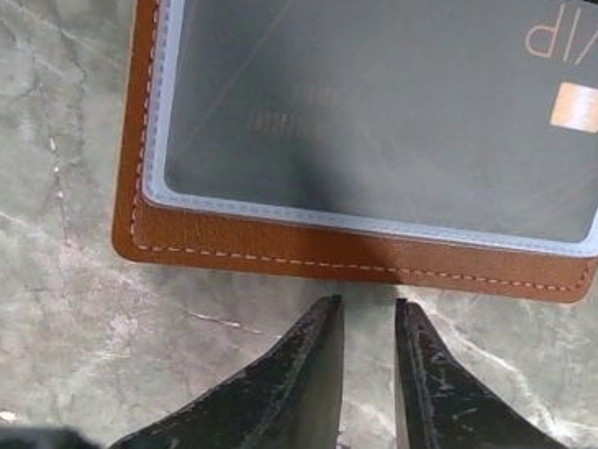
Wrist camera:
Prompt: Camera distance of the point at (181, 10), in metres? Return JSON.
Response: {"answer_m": 0.119}

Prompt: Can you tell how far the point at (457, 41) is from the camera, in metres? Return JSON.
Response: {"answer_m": 0.125}

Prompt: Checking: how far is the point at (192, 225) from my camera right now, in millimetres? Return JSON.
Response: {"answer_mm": 135}

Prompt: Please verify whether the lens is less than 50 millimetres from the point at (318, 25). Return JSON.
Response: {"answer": false}

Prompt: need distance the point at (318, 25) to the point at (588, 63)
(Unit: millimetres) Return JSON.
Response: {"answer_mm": 52}

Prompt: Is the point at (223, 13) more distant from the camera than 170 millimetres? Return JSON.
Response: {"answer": false}

